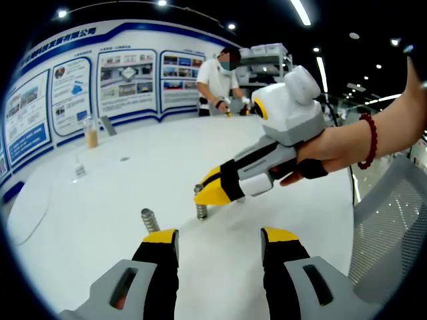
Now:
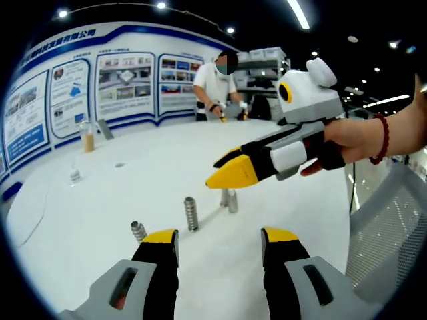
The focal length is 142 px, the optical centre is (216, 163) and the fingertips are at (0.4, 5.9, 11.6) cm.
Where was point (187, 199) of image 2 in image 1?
[197, 186]
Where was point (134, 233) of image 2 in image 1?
[144, 220]
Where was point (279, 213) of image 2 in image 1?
[280, 207]
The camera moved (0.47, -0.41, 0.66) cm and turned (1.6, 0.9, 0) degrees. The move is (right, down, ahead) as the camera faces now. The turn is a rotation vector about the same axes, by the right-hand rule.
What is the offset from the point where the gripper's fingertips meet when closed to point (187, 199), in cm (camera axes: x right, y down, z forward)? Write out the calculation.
Same point in image 1: (197, 186)
Lens distortion: small
Without the rotation = (197, 186) rotated by (-1.6, -0.9, 0) degrees = (195, 190)
Disparity in y = 190 - 199 = -9 px, too small to triangulate
Estimated depth: about 17.7 cm
Right of the camera: about -3.9 cm
Down from the camera: about 4.6 cm
Offset = (right, down, depth) - fingertips = (-3.9, 4.6, 17.7) - (0.4, 5.9, 11.6) = (-4.3, -1.3, 6.1) cm
Between the fingers? no
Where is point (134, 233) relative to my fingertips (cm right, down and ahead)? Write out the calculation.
Same point in image 1: (144, 220)
Lens distortion: too large to triangulate
Estimated depth: about 12.4 cm
Right of the camera: about -9.2 cm
Down from the camera: about 7.7 cm
Offset = (right, down, depth) - fingertips = (-9.2, 7.7, 12.4) - (0.4, 5.9, 11.6) = (-9.6, 1.8, 0.8) cm
Between the fingers? no
